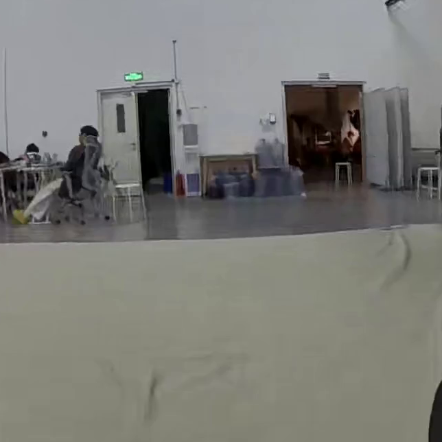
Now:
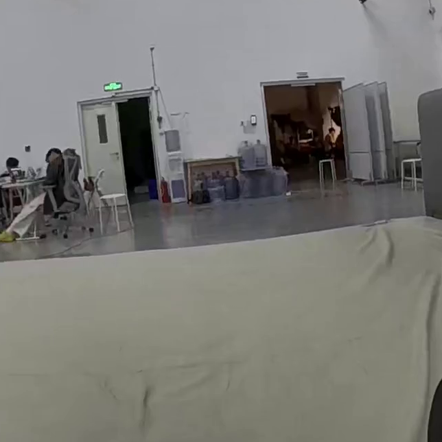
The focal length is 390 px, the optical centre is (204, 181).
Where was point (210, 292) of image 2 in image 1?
[223, 285]
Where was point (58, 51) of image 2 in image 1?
[80, 38]
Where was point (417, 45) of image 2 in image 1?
[440, 53]
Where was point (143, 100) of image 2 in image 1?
[162, 92]
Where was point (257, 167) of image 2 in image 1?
[273, 166]
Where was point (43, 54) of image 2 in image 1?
[65, 41]
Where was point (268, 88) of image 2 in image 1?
[289, 87]
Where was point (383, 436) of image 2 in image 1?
[396, 441]
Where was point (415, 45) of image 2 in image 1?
[438, 53]
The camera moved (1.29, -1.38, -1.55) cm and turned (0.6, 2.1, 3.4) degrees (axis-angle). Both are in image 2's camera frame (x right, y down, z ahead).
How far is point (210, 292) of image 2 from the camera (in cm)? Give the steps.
Same point in image 1: (223, 285)
Lens distortion: small
Without the rotation = (223, 285) rotated by (-0.6, -2.1, -3.4) degrees = (215, 288)
Shift in x = 215 − 210 = 5 px, too small to triangulate
Depth by eye ≈ 96.2 cm
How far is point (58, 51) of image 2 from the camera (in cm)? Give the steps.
Same point in image 1: (80, 38)
Lens distortion: too large to triangulate
Depth by eye ≈ 694.4 cm
